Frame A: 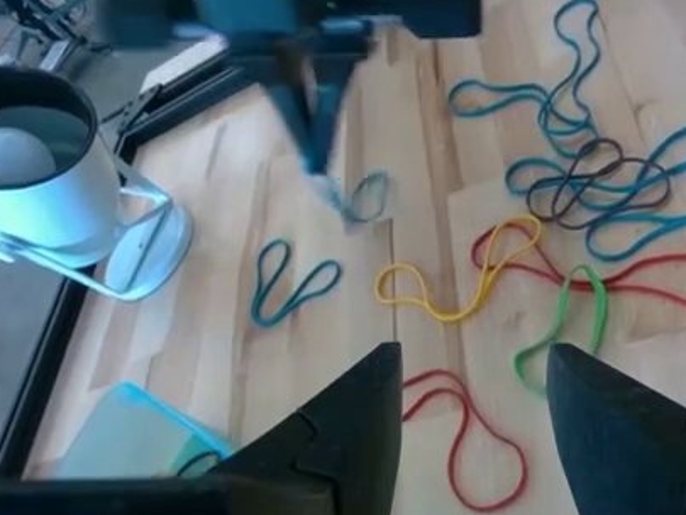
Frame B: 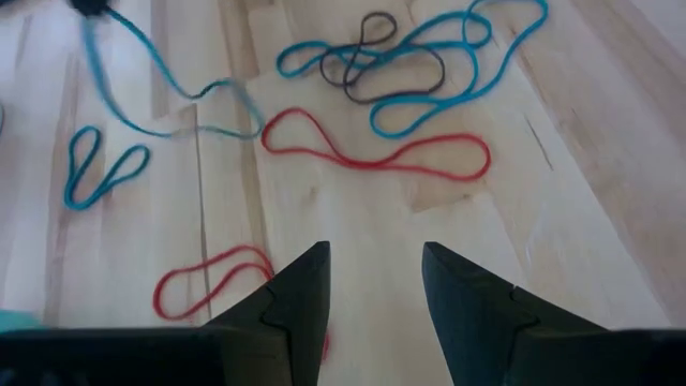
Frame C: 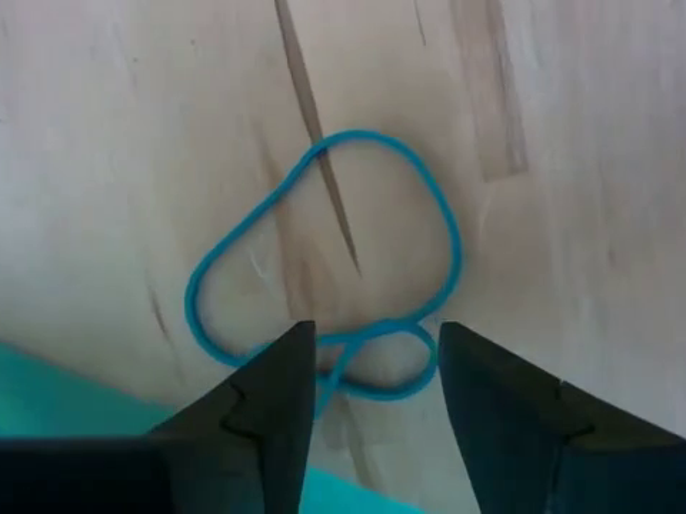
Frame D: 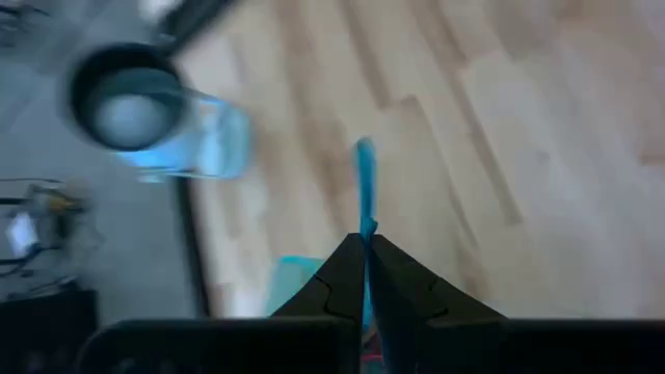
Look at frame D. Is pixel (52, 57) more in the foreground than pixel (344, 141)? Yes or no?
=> no
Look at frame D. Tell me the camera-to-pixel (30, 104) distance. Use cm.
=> 318.1 centimeters
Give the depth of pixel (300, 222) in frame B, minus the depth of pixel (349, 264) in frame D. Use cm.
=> 12.9 centimeters
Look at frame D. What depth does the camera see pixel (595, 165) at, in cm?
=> 25.8 centimeters
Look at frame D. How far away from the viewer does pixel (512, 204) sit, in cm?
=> 28.5 centimeters
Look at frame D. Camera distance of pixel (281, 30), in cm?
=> 44.1 centimeters
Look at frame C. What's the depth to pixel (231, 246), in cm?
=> 11.7 centimeters
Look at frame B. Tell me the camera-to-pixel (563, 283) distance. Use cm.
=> 16.2 centimeters
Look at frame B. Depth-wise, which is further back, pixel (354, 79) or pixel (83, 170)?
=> pixel (83, 170)
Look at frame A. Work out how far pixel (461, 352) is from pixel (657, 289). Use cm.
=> 11.1 centimeters
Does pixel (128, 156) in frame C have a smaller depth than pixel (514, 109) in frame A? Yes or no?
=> yes
